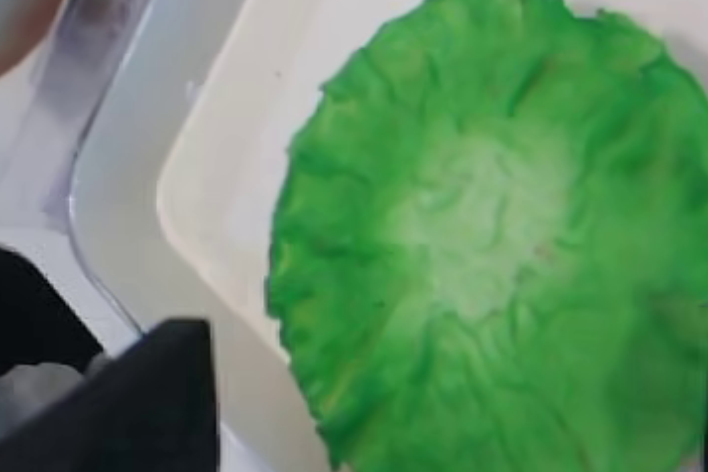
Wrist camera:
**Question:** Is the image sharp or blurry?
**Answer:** Somewhat blurry

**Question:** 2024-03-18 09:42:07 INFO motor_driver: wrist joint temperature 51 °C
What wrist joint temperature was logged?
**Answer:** 51 °C

**Question:** Right or left: which way to slide the gripper toward the lettuce near (508,252)?
**Answer:** Right.

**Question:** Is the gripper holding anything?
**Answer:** Nothing that can be seen

**Question:** How far forward is the lettuce near (508,252), measured from the fingertips along where the gripper points?
**Answer:** 74 mm.

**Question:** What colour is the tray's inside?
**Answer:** White

